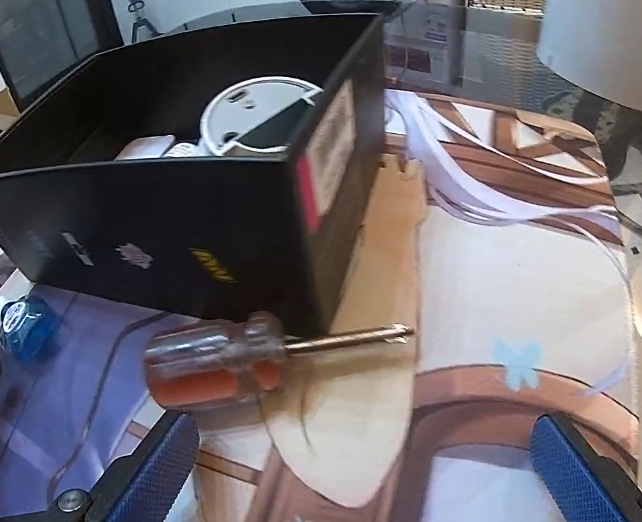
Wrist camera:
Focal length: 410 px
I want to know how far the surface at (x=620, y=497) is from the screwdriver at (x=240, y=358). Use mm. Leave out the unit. 105
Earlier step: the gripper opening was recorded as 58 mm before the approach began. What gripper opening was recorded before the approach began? 58 mm
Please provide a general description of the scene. An open black box containing a round white object and other items rests on a cluttered, patterned surface. A screwdriver with a clear and orange handle lies in front of the box, and pale ribbon-like strips are spread out to the right. Two blue textured gripper pads are visible at the bottom of the view.
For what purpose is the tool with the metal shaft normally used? Turning screws
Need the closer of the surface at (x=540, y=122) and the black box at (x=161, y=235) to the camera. black box at (x=161, y=235)
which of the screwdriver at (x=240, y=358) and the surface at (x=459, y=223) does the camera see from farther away surface at (x=459, y=223)
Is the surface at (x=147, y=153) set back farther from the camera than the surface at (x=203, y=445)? yes
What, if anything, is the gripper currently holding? The gripper is not holding anything.
